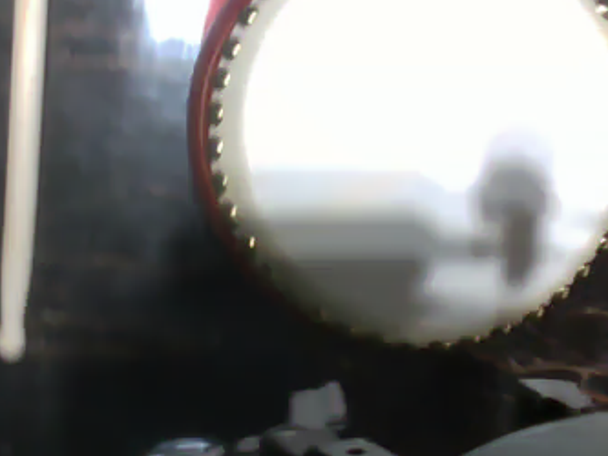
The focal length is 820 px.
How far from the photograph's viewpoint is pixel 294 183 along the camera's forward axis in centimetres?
29.8

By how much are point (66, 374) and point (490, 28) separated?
0.904 ft

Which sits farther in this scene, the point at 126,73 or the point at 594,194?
the point at 126,73

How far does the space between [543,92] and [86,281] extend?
0.241 meters

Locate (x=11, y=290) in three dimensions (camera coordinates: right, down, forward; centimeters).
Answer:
(-14.6, 3.2, 41.2)

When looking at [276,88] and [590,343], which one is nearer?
[276,88]

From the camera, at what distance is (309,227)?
0.303 m

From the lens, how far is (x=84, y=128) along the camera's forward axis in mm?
395

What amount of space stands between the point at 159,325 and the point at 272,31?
0.196 metres

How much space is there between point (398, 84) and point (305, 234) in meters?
0.064

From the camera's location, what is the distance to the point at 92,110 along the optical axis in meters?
0.393

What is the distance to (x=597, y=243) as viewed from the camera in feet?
1.042

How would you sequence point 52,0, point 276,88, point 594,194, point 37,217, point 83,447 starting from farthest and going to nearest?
point 83,447, point 37,217, point 52,0, point 594,194, point 276,88

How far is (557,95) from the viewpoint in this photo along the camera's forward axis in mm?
298

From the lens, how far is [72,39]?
0.384 m

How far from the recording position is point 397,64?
289 mm

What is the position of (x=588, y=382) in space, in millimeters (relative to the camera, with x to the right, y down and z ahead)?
(157, 85, 462)

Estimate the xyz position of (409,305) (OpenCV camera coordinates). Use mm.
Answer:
(41, 30, 318)

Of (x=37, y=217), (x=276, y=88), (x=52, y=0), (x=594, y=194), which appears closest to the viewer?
(x=276, y=88)

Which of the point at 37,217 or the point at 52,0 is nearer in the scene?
the point at 52,0

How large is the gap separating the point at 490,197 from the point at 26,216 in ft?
0.740

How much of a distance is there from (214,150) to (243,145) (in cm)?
1.2

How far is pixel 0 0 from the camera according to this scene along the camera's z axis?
0.376 metres
